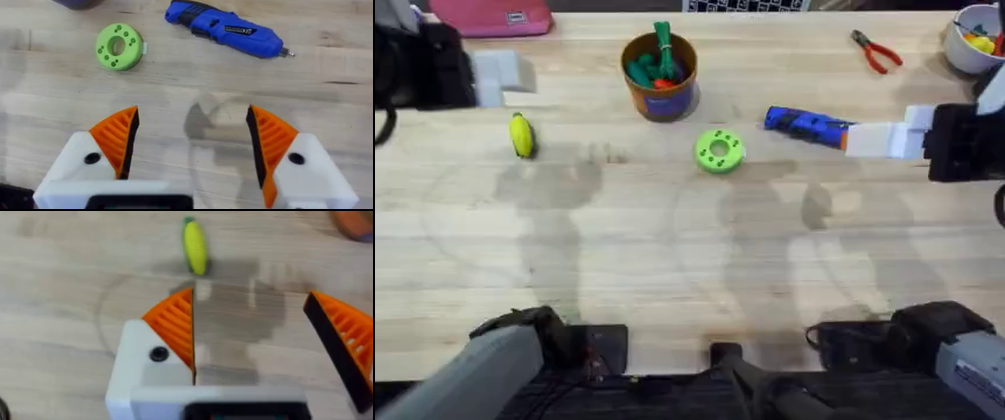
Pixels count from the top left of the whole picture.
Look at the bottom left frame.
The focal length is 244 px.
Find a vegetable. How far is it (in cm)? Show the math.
Pixel: (193, 245)
Edge pixels: (182, 247), (206, 245)
Span in pixels = √((206 - 182)² + (247 - 245)²) = 24 px
Actual span ≈ 3.9 cm
Distance = focal length · actual span / span in pixels = 244 · 3.9 / 24 = 39.6 cm
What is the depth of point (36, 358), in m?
0.419
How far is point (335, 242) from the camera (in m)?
0.418
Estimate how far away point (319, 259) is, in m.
0.417
